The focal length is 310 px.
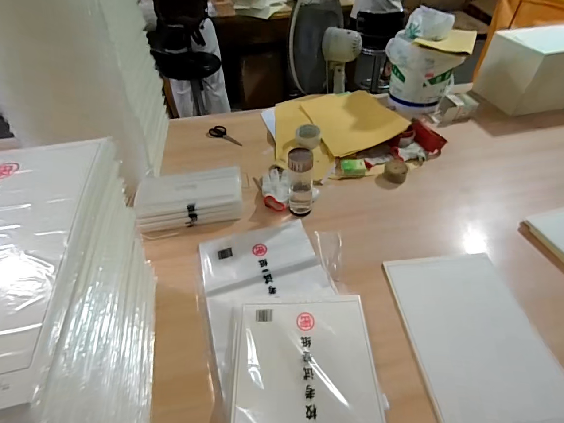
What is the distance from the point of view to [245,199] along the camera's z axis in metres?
0.960

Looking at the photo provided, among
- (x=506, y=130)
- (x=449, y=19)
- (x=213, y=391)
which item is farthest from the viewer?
(x=506, y=130)

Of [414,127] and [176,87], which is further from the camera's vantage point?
[176,87]

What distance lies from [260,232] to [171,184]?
0.283 m

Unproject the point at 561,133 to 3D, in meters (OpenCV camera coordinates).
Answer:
(1.053, -0.296, 1.156)

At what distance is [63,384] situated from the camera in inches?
12.44

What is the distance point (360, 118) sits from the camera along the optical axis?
115.1 cm

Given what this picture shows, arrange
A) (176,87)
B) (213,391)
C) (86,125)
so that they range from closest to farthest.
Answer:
(213,391), (86,125), (176,87)

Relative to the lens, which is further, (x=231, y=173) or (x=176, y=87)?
(x=176, y=87)

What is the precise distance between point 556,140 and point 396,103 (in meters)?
0.605

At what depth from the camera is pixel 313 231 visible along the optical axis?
84.9 cm

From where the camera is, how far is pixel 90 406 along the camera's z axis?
0.380 metres

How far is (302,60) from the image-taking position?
1.493 meters

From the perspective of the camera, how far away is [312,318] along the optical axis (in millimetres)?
666

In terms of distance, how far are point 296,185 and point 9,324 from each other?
64.5cm

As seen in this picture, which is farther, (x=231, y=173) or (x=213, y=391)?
(x=231, y=173)

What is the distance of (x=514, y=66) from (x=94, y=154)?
139.1cm

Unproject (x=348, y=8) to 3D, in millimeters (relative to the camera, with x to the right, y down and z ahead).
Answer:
(498, -1525, 2357)

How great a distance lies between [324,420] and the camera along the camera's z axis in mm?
538

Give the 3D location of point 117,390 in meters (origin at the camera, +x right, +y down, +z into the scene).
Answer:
(-0.234, 0.256, 0.457)

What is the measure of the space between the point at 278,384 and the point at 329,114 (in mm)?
970

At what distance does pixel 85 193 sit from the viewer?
1.325 ft

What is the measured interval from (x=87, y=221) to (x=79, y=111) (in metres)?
0.668
